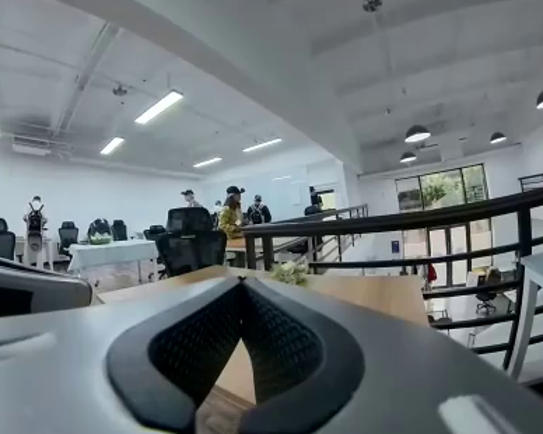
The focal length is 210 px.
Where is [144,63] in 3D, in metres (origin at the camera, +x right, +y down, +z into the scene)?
(-2.101, -2.519, 2.552)

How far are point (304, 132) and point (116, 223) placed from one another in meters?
5.394

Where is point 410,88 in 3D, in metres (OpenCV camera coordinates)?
(3.614, -3.041, 4.245)

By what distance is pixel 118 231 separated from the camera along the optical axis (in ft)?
16.145

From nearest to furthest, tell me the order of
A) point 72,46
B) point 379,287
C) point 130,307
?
point 130,307, point 379,287, point 72,46

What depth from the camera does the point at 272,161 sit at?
657.0 cm

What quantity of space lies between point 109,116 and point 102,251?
11.456ft

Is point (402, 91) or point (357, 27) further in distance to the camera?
point (402, 91)

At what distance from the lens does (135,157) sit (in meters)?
5.692

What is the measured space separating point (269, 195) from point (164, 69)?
4.483 meters

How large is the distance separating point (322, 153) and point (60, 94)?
6719 mm

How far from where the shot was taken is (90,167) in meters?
4.647

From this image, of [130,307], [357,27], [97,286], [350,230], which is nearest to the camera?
[130,307]

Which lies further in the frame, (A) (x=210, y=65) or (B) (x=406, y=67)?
(B) (x=406, y=67)

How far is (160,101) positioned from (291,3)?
2381 mm

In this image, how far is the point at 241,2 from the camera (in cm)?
137.8

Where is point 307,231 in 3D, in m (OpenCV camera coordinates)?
(0.207, 0.087, 1.236)

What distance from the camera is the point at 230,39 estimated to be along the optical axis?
1.235 metres

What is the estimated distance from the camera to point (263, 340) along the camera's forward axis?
0.319 ft

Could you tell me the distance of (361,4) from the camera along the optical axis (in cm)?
200.3

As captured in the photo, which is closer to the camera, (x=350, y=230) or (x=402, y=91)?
(x=350, y=230)

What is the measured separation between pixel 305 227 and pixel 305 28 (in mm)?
3194

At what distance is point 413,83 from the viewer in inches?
157.73
